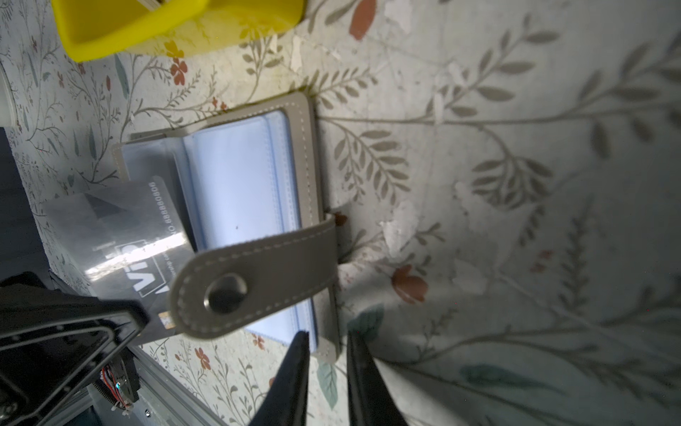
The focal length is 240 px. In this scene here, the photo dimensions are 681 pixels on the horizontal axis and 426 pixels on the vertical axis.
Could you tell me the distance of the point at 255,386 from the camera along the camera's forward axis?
0.493 ft

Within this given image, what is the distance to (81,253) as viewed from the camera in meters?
0.116

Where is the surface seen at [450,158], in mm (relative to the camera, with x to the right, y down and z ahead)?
(34, -13, 67)

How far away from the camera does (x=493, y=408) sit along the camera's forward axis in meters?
0.076

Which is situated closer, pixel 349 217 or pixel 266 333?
pixel 349 217

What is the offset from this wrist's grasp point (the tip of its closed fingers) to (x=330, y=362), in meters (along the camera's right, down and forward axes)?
(0.002, 0.015, 0.014)

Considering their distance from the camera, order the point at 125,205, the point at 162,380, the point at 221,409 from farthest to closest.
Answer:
the point at 162,380
the point at 221,409
the point at 125,205

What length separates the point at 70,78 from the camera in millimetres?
203

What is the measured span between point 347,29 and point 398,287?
0.081 meters

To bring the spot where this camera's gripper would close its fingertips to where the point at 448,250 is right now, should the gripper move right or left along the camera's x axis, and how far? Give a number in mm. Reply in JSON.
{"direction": "right", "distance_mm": 38}

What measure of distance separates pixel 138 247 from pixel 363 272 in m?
0.113

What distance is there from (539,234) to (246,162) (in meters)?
0.098

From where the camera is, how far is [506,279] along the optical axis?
2.60 inches

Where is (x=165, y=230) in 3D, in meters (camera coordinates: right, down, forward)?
(-0.083, 0.011, 0.121)

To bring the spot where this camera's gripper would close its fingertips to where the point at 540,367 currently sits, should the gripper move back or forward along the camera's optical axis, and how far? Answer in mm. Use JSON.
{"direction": "back", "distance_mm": 28}

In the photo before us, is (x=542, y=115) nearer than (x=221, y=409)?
Yes

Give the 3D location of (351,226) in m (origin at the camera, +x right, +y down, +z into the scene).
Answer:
(0.008, 0.007, 0.089)

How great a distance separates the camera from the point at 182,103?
0.127m

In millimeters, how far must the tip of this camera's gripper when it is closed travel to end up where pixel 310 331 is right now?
10

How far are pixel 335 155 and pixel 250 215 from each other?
0.150 ft

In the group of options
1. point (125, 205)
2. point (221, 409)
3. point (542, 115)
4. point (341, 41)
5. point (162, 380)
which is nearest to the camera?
point (542, 115)

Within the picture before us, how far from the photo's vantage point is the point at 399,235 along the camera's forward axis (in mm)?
80

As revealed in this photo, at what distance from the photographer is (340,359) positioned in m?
0.106

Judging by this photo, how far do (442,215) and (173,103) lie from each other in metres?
0.145

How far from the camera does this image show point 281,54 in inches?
3.48

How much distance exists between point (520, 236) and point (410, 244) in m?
0.029

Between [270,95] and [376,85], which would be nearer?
[376,85]
